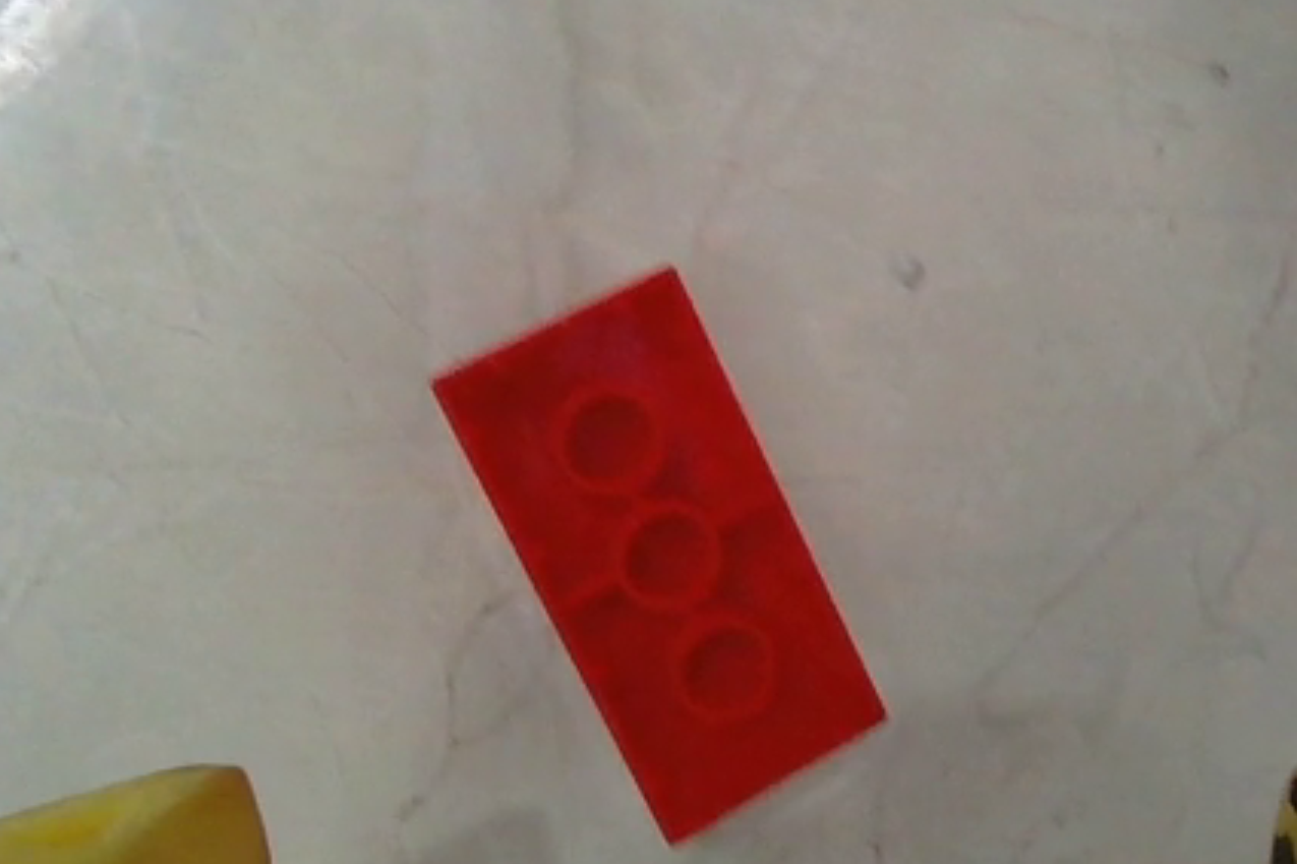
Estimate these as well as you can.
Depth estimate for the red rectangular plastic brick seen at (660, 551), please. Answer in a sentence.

Seen from the camera, the red rectangular plastic brick seen at (660, 551) lies at a depth of 5.6 in.

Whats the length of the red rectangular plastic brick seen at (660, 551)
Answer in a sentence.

The longest visible dimension of the red rectangular plastic brick seen at (660, 551) is 2.5 in.

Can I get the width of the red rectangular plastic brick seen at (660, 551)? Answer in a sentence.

The width of the red rectangular plastic brick seen at (660, 551) is 1.2 in.

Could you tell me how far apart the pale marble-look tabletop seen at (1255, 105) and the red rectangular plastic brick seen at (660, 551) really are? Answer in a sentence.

The pale marble-look tabletop seen at (1255, 105) and the red rectangular plastic brick seen at (660, 551) sit about 4.7 in from each other.

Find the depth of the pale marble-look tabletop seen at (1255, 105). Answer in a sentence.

The camera is separated from the pale marble-look tabletop seen at (1255, 105) by 7.4 in.

